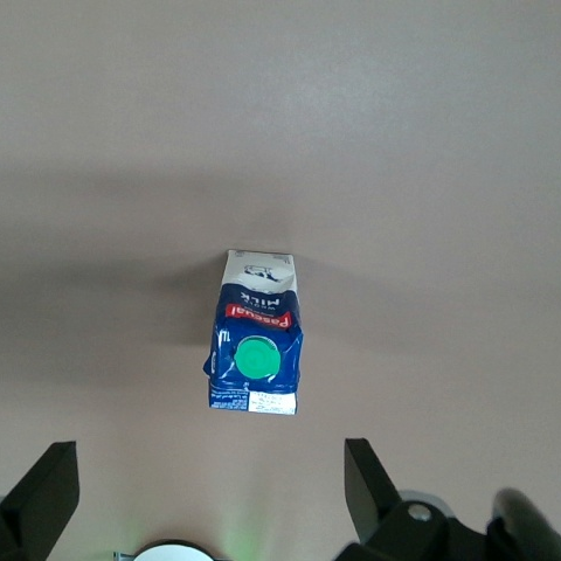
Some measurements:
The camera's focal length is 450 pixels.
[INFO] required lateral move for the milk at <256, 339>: right
